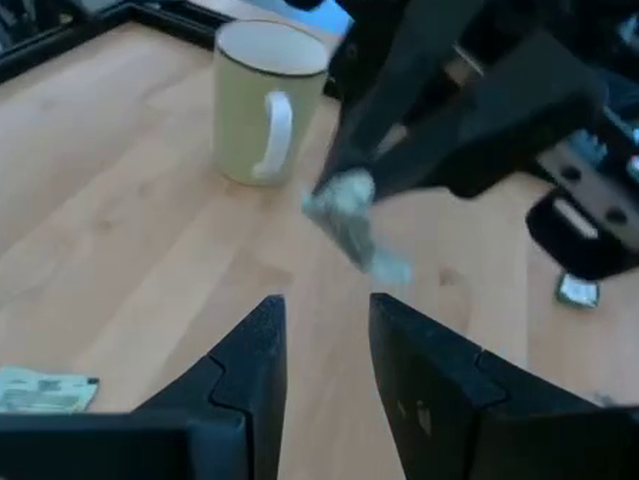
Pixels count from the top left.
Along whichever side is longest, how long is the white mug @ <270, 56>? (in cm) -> 13.7
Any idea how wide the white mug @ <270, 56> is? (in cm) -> 8.3
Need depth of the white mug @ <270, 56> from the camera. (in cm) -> 35.1
